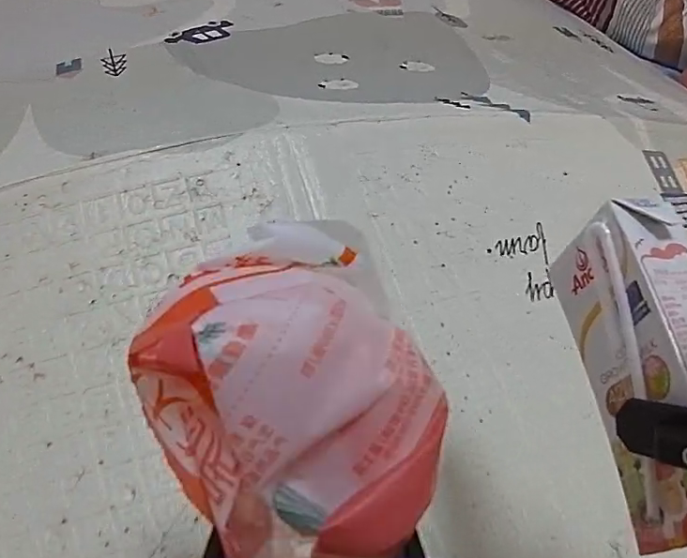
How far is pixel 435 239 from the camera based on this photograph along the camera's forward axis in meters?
0.468

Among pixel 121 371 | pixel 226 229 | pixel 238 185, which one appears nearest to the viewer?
pixel 121 371

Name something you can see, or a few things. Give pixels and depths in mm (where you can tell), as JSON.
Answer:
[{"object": "crumpled orange-and-white plastic wrapper", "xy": [293, 431]}, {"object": "carton", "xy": [657, 373], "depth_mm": 168}]

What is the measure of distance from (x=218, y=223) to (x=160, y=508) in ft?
0.759

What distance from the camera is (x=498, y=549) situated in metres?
0.308

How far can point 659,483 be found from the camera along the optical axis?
15.8 centimetres

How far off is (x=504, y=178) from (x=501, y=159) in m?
0.031

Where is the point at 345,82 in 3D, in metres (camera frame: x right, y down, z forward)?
(0.004, -0.226, 0.637)

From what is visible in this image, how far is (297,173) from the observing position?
0.505 meters

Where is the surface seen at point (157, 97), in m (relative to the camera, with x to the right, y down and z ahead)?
(-0.196, -0.204, 0.585)

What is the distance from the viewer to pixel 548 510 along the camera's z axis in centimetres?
32.8

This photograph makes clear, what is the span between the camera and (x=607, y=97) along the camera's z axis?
0.739m

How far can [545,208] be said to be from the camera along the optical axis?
1.703ft

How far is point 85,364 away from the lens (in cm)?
35.5

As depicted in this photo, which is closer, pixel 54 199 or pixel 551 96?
pixel 54 199

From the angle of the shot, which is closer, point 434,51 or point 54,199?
point 54,199

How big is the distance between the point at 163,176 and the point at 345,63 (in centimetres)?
30.0

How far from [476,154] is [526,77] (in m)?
0.251
